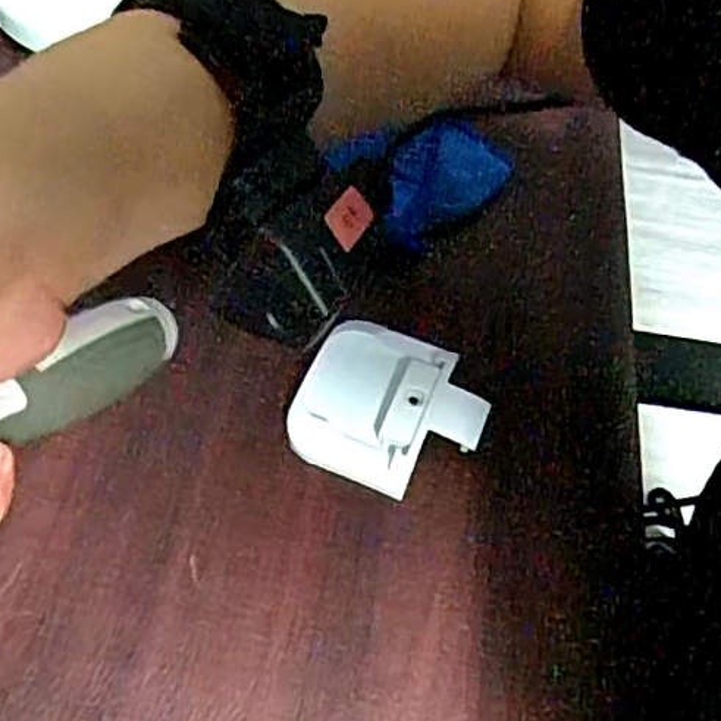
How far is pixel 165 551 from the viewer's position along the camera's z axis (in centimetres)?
34.1

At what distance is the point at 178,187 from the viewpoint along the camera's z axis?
21.4 cm

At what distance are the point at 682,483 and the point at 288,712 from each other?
1.280ft

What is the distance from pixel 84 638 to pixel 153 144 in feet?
0.66

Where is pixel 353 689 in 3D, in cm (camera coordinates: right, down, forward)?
(-0.3, 11.9, 31.8)

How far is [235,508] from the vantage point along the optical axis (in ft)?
1.15

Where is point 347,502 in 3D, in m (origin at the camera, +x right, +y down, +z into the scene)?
(-0.006, 0.059, 0.359)

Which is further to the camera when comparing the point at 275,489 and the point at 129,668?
the point at 275,489

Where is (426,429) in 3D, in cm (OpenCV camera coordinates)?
(2.8, 2.9, 35.8)

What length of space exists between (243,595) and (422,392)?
111mm

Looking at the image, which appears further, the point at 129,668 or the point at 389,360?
the point at 389,360

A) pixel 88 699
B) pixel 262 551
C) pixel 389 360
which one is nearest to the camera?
pixel 88 699

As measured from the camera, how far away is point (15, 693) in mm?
309

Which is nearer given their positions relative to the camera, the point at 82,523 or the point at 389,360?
the point at 82,523

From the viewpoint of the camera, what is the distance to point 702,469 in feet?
1.94

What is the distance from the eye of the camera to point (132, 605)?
330 mm

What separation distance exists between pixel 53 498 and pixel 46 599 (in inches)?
1.62

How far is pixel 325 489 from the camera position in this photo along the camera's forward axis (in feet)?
1.18

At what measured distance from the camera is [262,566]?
0.34 meters

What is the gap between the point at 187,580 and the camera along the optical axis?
0.34m

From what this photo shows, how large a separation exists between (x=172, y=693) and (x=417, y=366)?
6.42 inches

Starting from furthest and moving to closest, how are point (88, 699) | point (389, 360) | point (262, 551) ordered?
point (389, 360), point (262, 551), point (88, 699)

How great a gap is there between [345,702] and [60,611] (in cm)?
11.2
